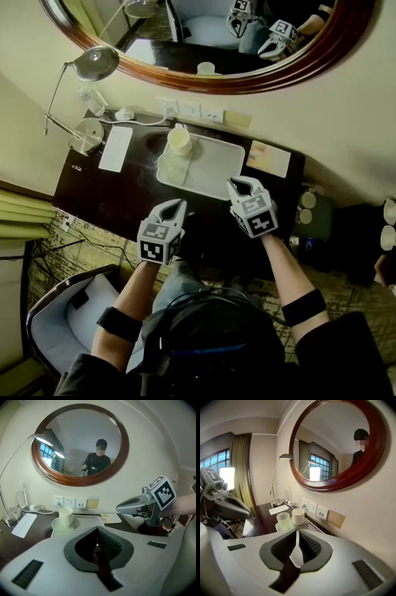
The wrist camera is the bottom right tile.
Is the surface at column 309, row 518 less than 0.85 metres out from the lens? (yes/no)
yes

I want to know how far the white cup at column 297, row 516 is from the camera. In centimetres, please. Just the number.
35.0

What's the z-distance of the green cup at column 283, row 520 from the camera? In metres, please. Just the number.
0.315

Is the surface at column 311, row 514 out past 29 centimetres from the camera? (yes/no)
yes

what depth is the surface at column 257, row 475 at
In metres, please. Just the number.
1.039

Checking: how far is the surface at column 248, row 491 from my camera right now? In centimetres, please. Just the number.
102.7

